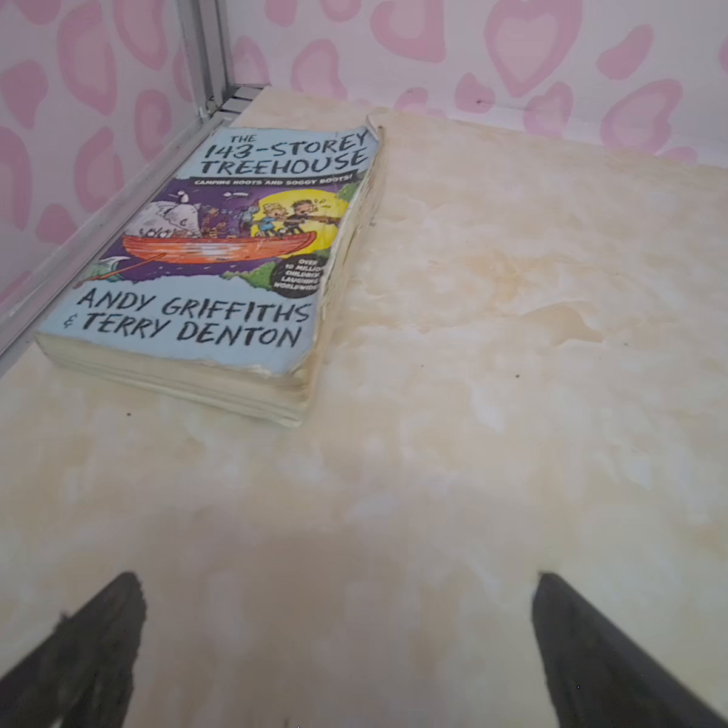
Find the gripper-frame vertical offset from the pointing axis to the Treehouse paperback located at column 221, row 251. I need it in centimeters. 4.2 cm up
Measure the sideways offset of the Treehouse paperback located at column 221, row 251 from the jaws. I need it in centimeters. 5.5 cm to the left
